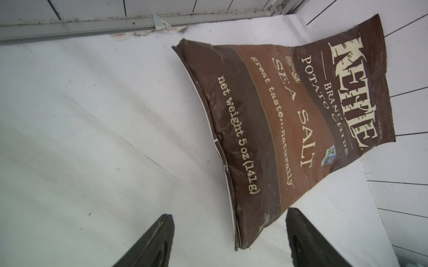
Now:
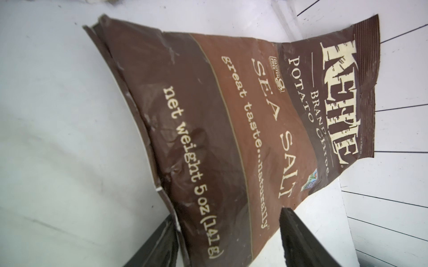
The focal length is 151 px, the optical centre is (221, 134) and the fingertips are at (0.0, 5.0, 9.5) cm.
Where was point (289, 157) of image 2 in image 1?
[306, 130]
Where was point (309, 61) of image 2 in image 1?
[320, 59]
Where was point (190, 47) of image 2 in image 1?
[231, 52]
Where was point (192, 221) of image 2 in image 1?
[237, 165]
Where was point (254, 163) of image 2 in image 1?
[278, 128]
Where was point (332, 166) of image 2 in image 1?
[351, 148]
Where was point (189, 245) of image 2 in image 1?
[234, 184]
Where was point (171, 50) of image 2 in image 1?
[221, 54]
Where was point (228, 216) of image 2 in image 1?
[262, 163]
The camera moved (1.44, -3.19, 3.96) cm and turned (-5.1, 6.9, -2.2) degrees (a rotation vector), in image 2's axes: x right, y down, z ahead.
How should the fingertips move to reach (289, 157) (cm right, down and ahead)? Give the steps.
In image 1: (306, 130)
Lens distortion: small
Corrected for the turn = (306, 130) rotated by (5.1, -6.9, 2.2) degrees = (284, 120)
Disparity in y = 120 - 157 = -37 px
Pixels from centre = 120 - 134 = -14 px
Depth = (focal length * move down - pixels from centre * move ahead) / disparity = (151 * (-3.19) - (-14) * 3.96) / (-37) = (-481.69 - (-55.44)) / (-37) = -426.25 / (-37) = 11.5 cm
Right of the camera = (x - centre x) * depth / focal length = (289 - 221) * 11.5 / 151 = 5.2 cm
Down from the camera = (y - centre y) * depth / focal length = (157 - 134) * 11.5 / 151 = 1.8 cm
Offset = (right, down, depth) - fingertips = (5.2, 1.8, 11.5) - (0.0, 5.0, 9.5) = (5.2, -3.2, 2.0) cm
Between the fingers? no
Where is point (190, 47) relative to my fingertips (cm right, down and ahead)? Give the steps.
In image 1: (231, 52)
Lens distortion: small
Corrected for the turn = (231, 52) rotated by (5.1, -6.9, 2.2) degrees = (216, 34)
Disparity in x = 216 - 190 = 26 px
Pixels from centre = 216 - 221 = -5 px
Depth = (focal length * move right - pixels from centre * move ahead) / disparity = (151 * 1.44 - (-5) * 3.96) / 26 = (217.44 - (-19.8)) / 26 = 237.24 / 26 = 9.1 cm
Right of the camera ≈ -1.9 cm
Down from the camera ≈ -5.0 cm
Offset = (right, down, depth) - fingertips = (-1.9, -5.0, 9.1) - (0.0, 5.0, 9.5) = (-1.9, -10.0, -0.4) cm
Between the fingers? no
